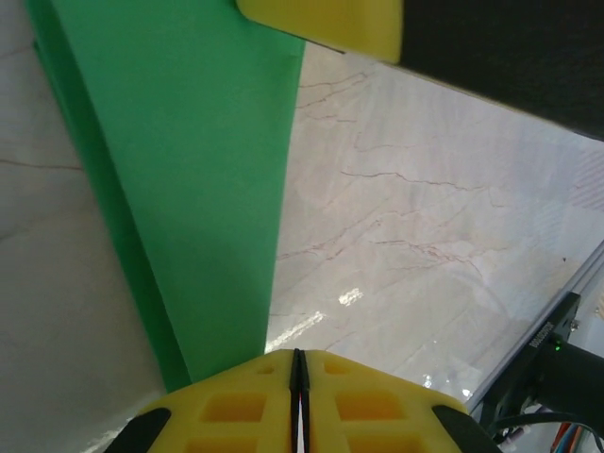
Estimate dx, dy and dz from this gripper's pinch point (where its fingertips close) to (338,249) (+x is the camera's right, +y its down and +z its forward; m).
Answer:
(0.012, -0.028, 0.022)

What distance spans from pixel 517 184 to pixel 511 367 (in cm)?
18.6

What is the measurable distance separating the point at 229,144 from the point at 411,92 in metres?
0.068

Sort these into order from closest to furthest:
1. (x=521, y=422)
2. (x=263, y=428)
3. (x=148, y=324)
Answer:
(x=263, y=428) → (x=148, y=324) → (x=521, y=422)

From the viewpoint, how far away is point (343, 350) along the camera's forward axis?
5.25 inches

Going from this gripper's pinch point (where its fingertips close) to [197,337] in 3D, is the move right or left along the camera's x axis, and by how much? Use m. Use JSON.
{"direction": "left", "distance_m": 0.024}

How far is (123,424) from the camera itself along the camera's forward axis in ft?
0.270

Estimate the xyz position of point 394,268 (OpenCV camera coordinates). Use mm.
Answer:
(37, 15, 140)

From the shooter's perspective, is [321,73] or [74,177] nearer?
[74,177]

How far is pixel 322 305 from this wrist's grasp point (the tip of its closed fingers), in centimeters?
2.8

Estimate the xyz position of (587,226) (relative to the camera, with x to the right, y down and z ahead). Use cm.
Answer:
(28.6, -0.2, 36.0)

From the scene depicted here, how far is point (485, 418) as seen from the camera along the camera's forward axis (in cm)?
29.3

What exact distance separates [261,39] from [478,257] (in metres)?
0.165

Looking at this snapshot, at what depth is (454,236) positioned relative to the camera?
0.167m

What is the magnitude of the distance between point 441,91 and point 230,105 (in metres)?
0.084

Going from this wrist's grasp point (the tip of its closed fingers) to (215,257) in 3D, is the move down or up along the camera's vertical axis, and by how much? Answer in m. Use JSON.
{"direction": "up", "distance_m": 0.029}

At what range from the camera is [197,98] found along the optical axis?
0.072 meters

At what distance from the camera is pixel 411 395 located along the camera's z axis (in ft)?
0.213

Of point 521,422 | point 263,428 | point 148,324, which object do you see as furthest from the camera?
point 521,422

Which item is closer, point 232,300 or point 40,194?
point 40,194

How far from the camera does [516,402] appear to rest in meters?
0.315

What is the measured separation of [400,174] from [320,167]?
38mm

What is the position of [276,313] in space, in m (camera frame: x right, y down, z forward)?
(-0.006, 0.024, 0.105)

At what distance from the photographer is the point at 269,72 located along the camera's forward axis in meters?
0.080

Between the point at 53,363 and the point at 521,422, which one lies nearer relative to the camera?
the point at 53,363

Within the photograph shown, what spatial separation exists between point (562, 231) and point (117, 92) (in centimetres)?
34.1

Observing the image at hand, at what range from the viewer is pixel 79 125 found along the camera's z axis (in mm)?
61
